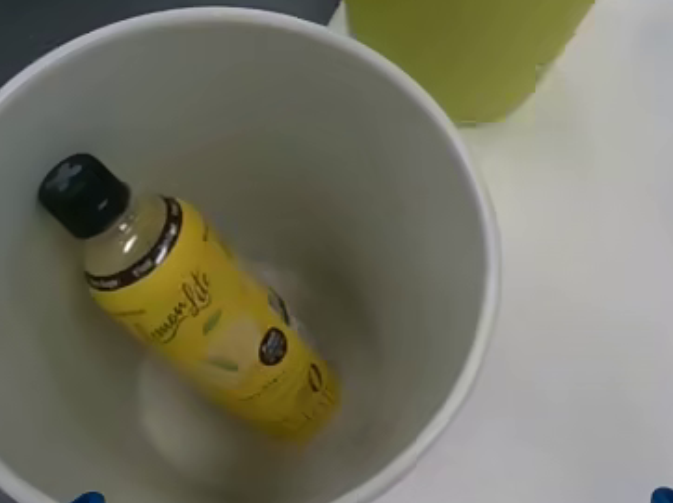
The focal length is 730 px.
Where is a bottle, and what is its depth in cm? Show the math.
Pixel: (196, 318)
Endpoints: (144, 341), (232, 253)
Span in the image = √((232 − 144)² + (341 − 253)²) = 124 px
Physical span ≈ 5.7 cm
Distance from the camera = focal length × physical span / span in the image = 730 × 5.7 / 124 = 33.6 cm
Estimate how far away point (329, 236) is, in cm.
42.0
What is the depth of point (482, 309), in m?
0.264
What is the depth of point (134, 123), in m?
0.325
